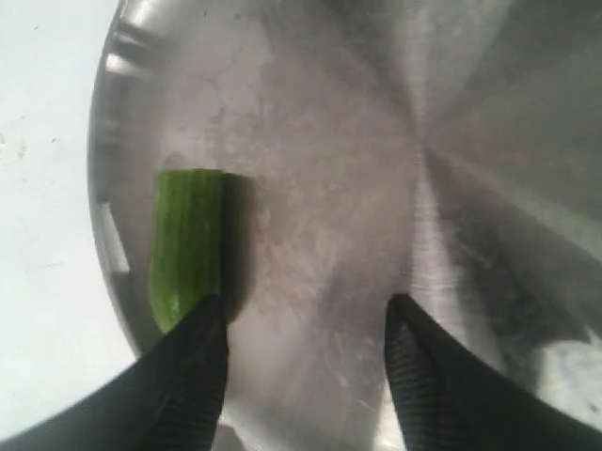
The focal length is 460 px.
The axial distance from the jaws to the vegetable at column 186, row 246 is 5 cm.
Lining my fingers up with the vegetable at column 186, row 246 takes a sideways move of 4 cm left.
